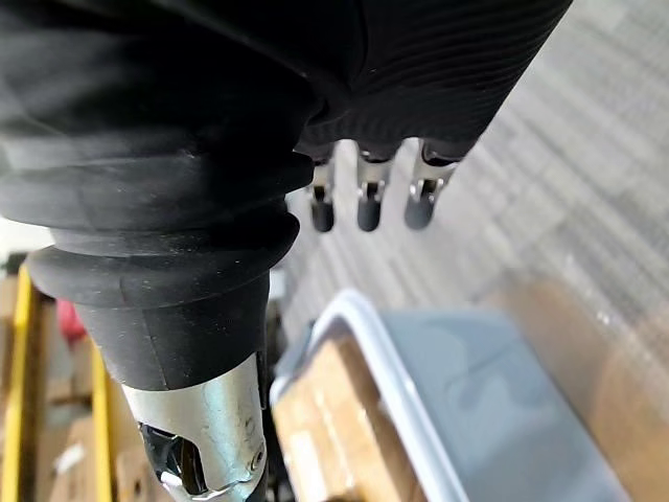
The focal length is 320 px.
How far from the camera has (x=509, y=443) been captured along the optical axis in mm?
431

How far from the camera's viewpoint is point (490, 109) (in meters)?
0.086

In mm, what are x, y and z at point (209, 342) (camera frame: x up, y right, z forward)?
(-17, -26, 69)

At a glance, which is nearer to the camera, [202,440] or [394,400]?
[202,440]

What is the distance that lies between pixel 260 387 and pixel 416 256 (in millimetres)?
795

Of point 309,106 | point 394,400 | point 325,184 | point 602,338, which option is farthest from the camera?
point 602,338

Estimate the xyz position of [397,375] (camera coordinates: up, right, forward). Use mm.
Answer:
(-144, 92, 406)

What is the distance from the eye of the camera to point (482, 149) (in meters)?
0.657

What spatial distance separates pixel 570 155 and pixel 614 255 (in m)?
0.181

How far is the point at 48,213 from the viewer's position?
48mm

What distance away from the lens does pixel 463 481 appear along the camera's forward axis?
36.1cm

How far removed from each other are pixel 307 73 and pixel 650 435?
0.737 m

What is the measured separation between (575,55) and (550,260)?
34.4 cm

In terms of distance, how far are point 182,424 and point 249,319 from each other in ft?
0.100

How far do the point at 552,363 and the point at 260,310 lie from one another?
0.701m

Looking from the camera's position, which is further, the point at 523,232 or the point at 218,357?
the point at 523,232

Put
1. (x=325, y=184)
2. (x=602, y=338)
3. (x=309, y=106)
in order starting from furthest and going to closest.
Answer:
(x=602, y=338) → (x=325, y=184) → (x=309, y=106)

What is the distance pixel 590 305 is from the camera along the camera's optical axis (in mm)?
538

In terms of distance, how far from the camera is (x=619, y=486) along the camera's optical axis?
473 millimetres

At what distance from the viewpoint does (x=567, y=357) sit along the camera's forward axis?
574 millimetres

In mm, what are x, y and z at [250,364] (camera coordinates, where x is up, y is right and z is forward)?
(-26, -20, 81)

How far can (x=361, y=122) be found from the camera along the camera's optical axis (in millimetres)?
85
